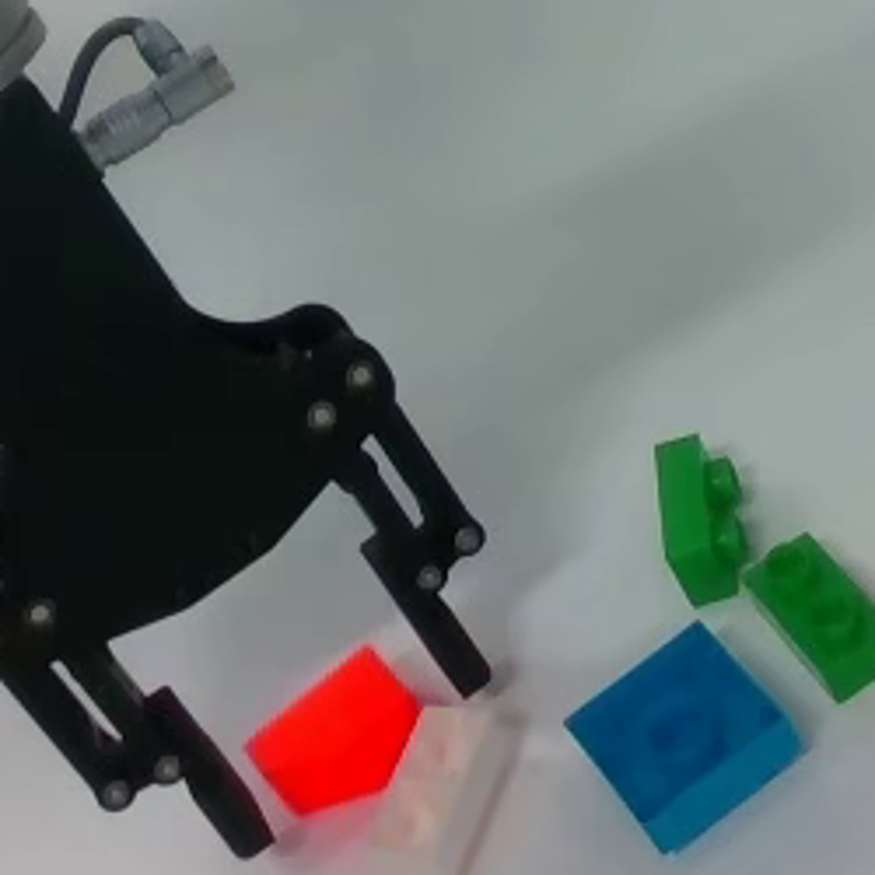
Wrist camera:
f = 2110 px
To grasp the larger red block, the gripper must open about 3.3 cm.
